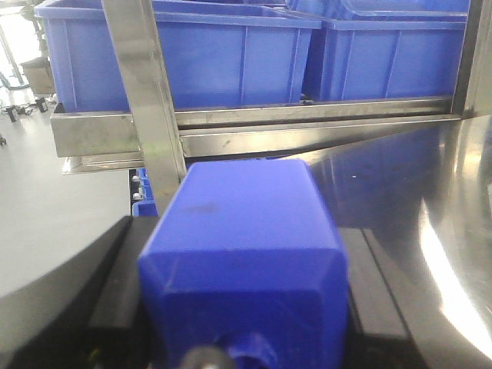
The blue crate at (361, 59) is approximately 5.7 in in width.
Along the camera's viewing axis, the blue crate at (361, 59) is 28.4 in out.
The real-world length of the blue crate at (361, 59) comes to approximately 11.3 in.
